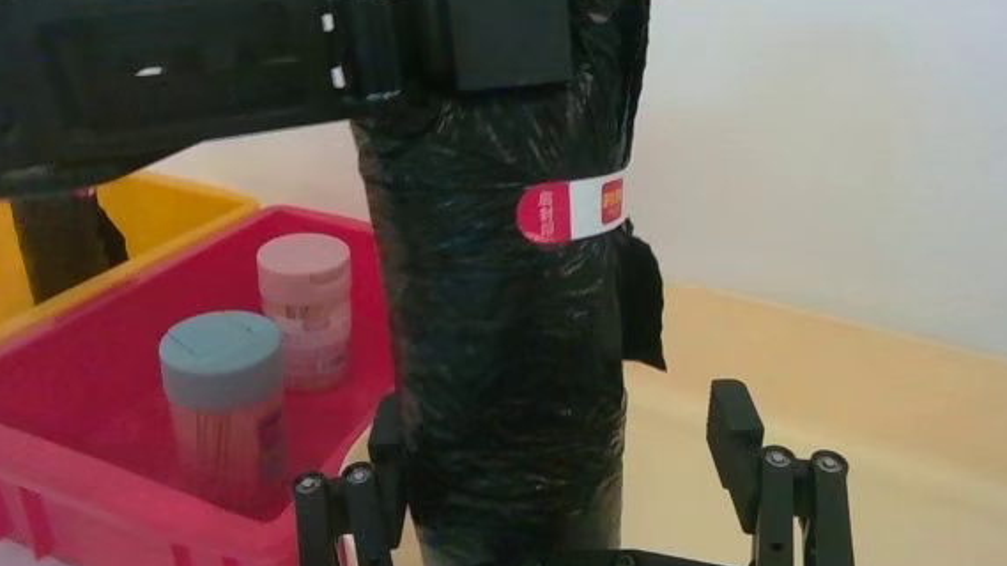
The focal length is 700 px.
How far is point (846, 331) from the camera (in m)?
0.40
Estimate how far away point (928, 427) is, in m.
0.40
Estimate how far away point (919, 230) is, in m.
0.42
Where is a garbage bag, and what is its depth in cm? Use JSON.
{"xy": [514, 329], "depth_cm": 12.1}
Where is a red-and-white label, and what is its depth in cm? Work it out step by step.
Position in the image: (565, 211)
Opposite edges: (568, 181), (576, 239)
Size in pixels = √((576 - 568)² + (239 - 181)²) = 59 px
Actual size ≈ 1.0 cm
Depth = focal length · actual size / size in pixels = 700 · 1.0 / 59 = 11.9 cm
